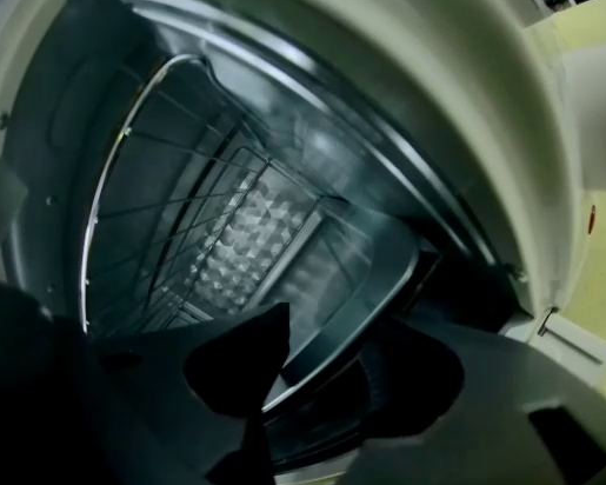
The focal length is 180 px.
Depth-wise, which is further back, the spot at (186, 292) or the spot at (234, 190)?
the spot at (186, 292)
Find the depth of the spot at (210, 187). (in cm)
25.0 cm
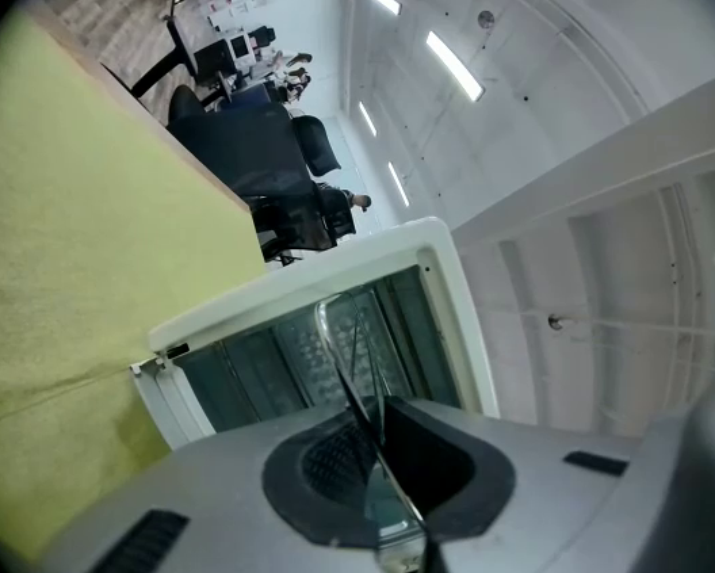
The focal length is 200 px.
Depth-wise, which is further back, the spot at (362, 225) or the spot at (192, 344)?
the spot at (362, 225)
Find the depth of the spot at (509, 144). (in cm)
216.2 cm
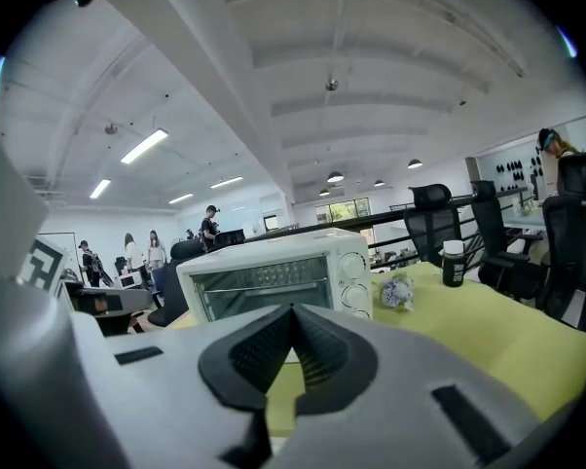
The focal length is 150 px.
Depth-wise, which is further back, the spot at (227, 207) or the spot at (238, 281)?
the spot at (227, 207)
Find the depth of the spot at (263, 155). (in cm)
218.8 cm
